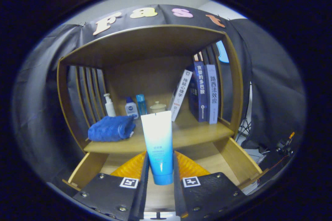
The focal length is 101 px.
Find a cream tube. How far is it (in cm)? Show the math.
Position in the image: (158, 144)
Edge pixels: (146, 151), (173, 147)
Span in pixels = sqrt((173 - 146)^2 + (151 - 147)^2) = 27 px
True span: about 3.4 cm
Distance = focal length * true span / span in pixels = 101 * 3.4 / 27 = 12.7 cm
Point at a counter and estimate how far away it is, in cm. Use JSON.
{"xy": [190, 133], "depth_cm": 31.8}
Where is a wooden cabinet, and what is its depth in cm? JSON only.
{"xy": [147, 92], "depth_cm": 54.0}
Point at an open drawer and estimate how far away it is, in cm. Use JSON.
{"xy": [236, 159], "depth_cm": 20.6}
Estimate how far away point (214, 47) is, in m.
0.255
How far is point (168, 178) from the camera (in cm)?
11.1
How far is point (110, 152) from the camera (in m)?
0.262
